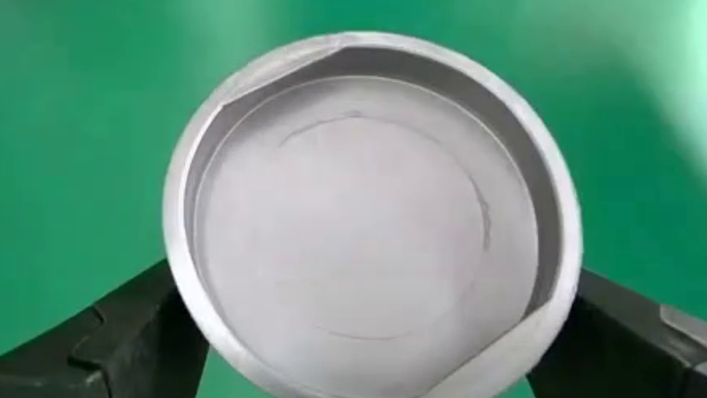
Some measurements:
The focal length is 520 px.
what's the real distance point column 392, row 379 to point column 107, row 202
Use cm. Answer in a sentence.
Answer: A string stretched from point column 392, row 379 to point column 107, row 202 would measure 27.0 cm.
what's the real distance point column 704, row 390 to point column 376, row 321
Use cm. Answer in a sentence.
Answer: A string stretched from point column 704, row 390 to point column 376, row 321 would measure 4.5 cm.
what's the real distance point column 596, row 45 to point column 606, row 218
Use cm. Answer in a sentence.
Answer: A string stretched from point column 596, row 45 to point column 606, row 218 would measure 15.1 cm.
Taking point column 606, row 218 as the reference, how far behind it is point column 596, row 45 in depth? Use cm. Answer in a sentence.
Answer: Relative to the camera, point column 596, row 45 is deeper than point column 606, row 218 by 8.0 cm.
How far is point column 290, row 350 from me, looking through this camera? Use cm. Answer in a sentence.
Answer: Point column 290, row 350 sits 8.6 cm from the camera.
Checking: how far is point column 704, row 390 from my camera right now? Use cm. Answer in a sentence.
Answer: Point column 704, row 390 sits 6.0 cm from the camera.
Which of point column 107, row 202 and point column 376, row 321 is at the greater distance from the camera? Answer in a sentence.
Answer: As for point column 107, row 202 and point column 376, row 321, the farther away is point column 107, row 202.
